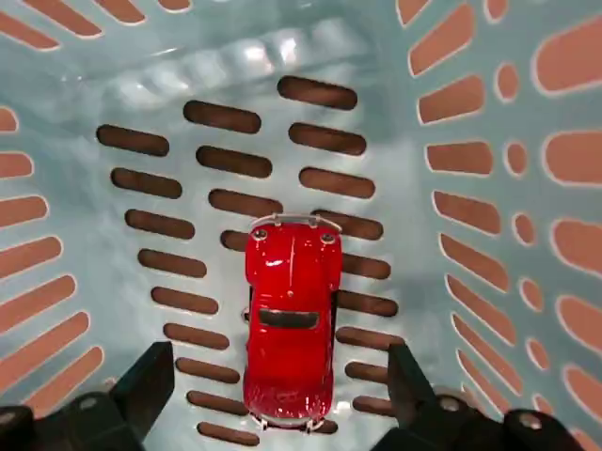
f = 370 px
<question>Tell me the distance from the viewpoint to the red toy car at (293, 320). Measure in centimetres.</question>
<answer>Roughly 15.2 centimetres from the viewpoint.</answer>
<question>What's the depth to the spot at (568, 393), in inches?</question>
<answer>Estimated at 3.8 inches.</answer>
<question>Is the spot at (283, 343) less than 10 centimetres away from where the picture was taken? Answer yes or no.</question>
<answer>no</answer>
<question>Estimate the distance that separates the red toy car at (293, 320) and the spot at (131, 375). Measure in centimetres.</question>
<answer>Best guess: 6.4 centimetres.</answer>
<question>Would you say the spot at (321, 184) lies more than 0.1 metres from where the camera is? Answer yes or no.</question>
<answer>yes</answer>
